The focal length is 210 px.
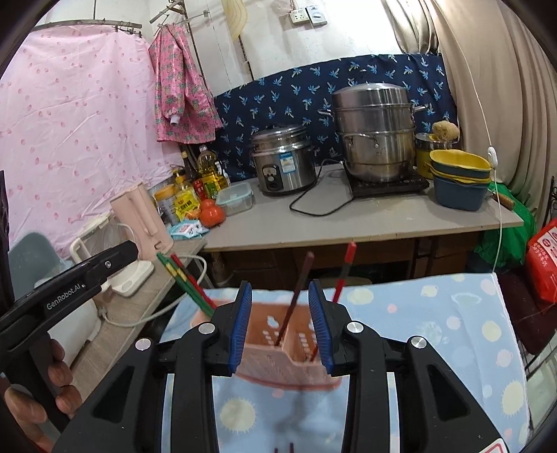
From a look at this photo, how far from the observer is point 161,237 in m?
0.627

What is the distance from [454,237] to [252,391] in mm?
737

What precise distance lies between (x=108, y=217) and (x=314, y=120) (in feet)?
3.040

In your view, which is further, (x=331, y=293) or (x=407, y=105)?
(x=407, y=105)

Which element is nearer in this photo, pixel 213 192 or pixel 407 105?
pixel 407 105

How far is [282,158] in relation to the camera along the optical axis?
2.501 ft

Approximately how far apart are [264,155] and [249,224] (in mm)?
274

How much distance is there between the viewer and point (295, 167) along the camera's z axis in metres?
0.788

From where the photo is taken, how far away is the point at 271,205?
81.2 centimetres

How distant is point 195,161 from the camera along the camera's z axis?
3.266ft

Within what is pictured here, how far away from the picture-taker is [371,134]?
556 mm

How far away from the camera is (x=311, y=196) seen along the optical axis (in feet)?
2.624

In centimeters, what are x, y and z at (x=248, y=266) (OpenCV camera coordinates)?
(-12.5, 12.6, 82.9)

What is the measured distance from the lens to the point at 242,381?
0.303 metres

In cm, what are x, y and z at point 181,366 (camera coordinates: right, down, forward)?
(-3.2, 4.3, 5.5)

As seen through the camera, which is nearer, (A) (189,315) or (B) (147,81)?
(A) (189,315)

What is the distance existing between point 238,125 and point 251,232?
2.181 feet
